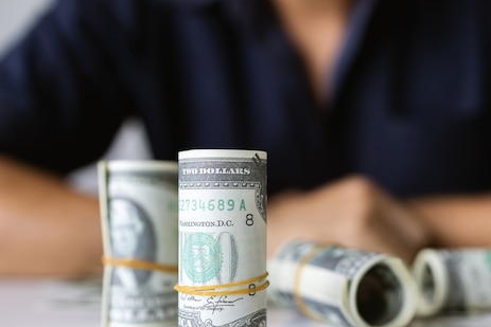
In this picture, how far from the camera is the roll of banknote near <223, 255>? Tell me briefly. Maybe 0.292 metres.
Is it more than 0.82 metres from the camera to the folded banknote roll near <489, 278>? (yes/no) No
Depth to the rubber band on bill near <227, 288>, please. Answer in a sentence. The depth is 0.291 metres.
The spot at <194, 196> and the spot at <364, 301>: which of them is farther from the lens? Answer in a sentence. The more distant is the spot at <364, 301>.
